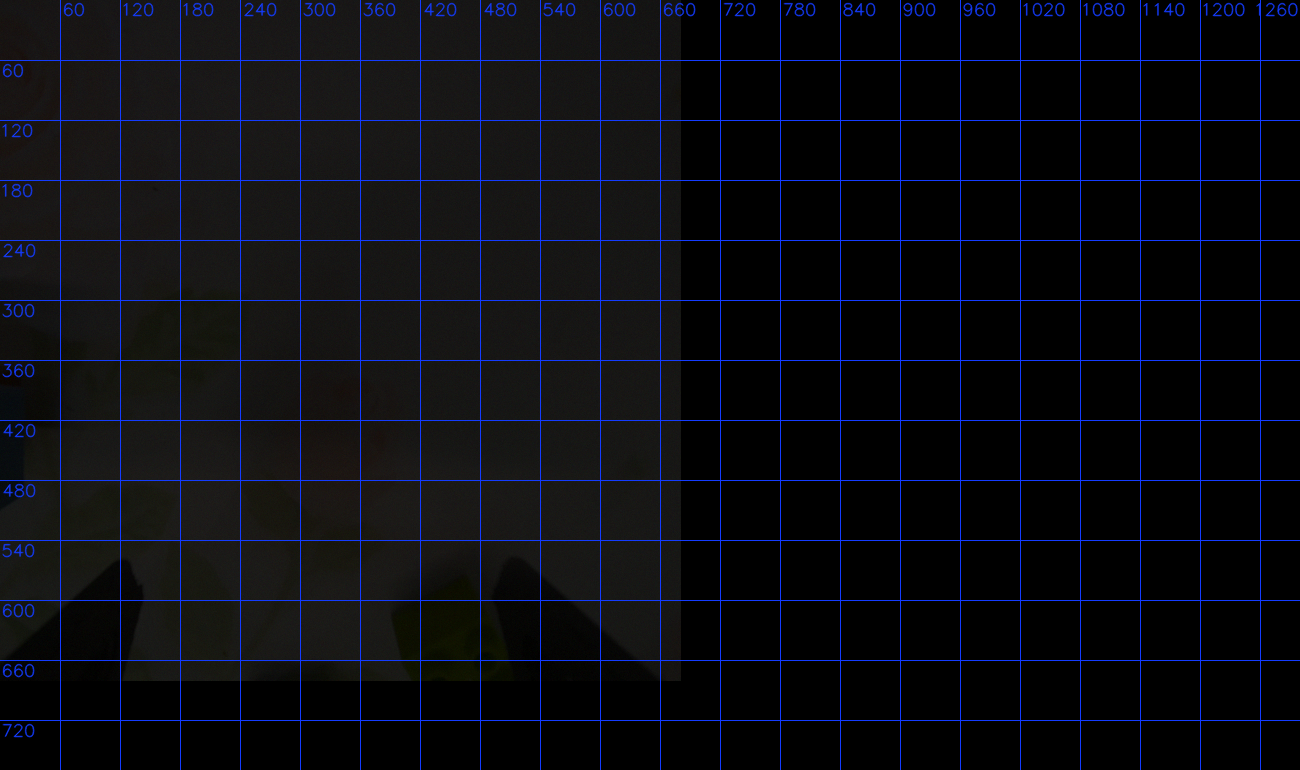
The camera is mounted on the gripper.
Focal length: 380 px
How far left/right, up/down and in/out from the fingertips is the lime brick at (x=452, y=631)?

4 cm to the right, 4 cm down and 1 cm forward.

